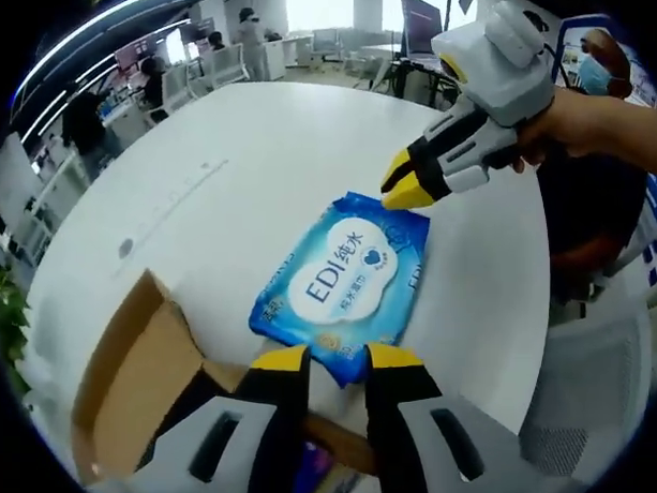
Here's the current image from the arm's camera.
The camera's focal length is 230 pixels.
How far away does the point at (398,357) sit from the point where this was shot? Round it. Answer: 9 cm.
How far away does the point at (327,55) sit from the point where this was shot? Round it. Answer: 315 cm.
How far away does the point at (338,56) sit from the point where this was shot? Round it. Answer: 312 cm.
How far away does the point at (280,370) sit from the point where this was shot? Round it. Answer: 9 cm.
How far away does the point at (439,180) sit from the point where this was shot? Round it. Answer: 15 cm.
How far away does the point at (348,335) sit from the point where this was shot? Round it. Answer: 16 cm.
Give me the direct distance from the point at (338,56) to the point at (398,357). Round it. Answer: 471 cm.
